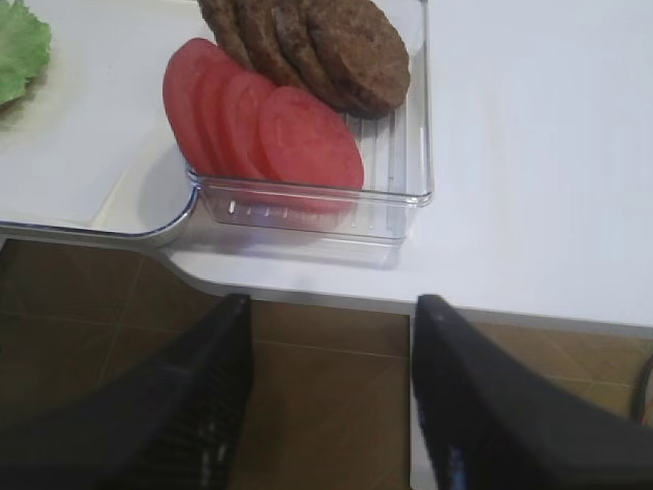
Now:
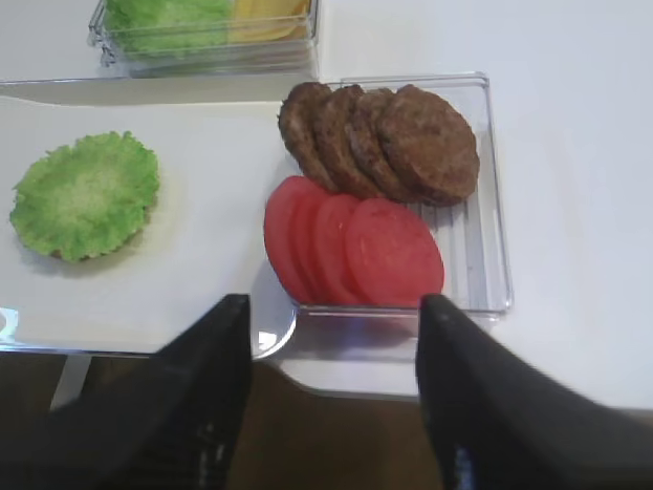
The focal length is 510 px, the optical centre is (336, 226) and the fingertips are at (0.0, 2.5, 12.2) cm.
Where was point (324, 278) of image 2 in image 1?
[231, 148]
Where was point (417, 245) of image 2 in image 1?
[339, 145]
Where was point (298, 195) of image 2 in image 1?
[209, 60]
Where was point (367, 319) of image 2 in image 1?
[278, 213]
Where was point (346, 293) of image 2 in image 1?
[255, 170]
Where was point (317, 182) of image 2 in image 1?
[233, 58]
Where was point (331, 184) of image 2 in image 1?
[250, 66]
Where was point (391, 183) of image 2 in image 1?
[316, 74]
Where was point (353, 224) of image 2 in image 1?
[270, 104]
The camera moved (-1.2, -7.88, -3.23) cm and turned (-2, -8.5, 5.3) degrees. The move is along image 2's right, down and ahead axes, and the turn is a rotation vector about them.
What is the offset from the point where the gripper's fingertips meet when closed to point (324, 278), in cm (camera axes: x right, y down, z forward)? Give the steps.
Match in image 1: (231, 148)
Lens distortion: small
Corrected for the turn = (231, 148) rotated by (2, 8.5, -5.3) degrees = (300, 138)
Disparity in y = 138 - 278 = -140 px
Pixels from centre = 138 - 226 = -88 px
Depth = (focal length * move down - pixels from centre * move ahead) / disparity = (510 * (-7.88) - (-88) * (-3.23)) / (-140) = (-4018.8 - 284.24) / (-140) = -4303.04 / (-140) = 30.7 cm
Right of the camera = (x - centre x) * depth / focal length = (324 - 336) * 30.7 / 510 = -0.7 cm
Down from the camera = (y - centre y) * depth / focal length = (278 - 226) * 30.7 / 510 = 3.1 cm
Offset = (right, down, depth) - fingertips = (-0.7, 3.1, 30.7) - (0.0, 2.5, 12.2) = (-0.7, 0.6, 18.5) cm
Is that point where the fingertips would close? no
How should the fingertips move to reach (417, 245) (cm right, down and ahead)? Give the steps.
Match in image 1: (339, 145)
Lens distortion: small
Corrected for the turn = (339, 145) rotated by (2, 8.5, -5.3) degrees = (407, 122)
Disparity in y = 122 - 245 = -123 px
Pixels from centre = 122 - 226 = -104 px
Depth = (focal length * move down - pixels from centre * move ahead) / disparity = (510 * (-7.88) - (-104) * (-3.23)) / (-123) = (-4018.8 - 335.92) / (-123) = -4354.72 / (-123) = 35.4 cm
Right of the camera = (x - centre x) * depth / focal length = (417 - 336) * 35.4 / 510 = 5.6 cm
Down from the camera = (y - centre y) * depth / focal length = (245 - 226) * 35.4 / 510 = 1.3 cm
Offset = (right, down, depth) - fingertips = (5.6, 1.3, 35.4) - (0.0, 2.5, 12.2) = (5.6, -1.2, 23.2) cm
Is that point where the fingertips would close? no
